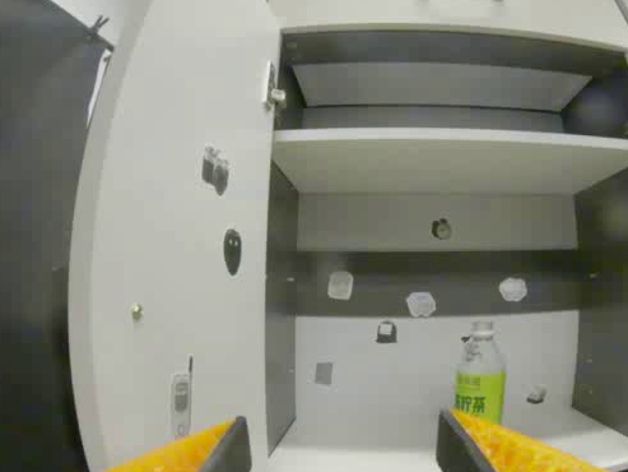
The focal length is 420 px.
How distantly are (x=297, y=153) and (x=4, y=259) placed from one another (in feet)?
2.382

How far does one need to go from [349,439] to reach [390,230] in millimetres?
370

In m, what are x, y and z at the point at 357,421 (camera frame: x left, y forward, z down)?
(-0.065, 0.593, 0.340)

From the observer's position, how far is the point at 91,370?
15.0cm

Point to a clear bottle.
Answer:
[479, 374]

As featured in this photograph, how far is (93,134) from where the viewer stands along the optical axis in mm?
168

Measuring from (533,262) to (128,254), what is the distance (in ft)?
1.981

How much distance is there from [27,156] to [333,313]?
2.679 feet

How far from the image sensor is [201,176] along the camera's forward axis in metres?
0.266

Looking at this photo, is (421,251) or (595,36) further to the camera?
(421,251)

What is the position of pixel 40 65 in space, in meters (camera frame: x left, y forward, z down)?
(0.721, 0.792, -0.493)

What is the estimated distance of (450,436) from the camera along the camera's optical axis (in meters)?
0.129

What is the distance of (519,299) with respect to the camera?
0.586m

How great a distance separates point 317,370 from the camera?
611 millimetres

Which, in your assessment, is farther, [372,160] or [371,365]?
[371,365]

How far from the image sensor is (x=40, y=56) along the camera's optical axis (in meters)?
0.785

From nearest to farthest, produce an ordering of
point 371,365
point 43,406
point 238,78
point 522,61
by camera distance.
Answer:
point 238,78
point 522,61
point 371,365
point 43,406

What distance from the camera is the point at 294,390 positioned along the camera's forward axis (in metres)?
0.603
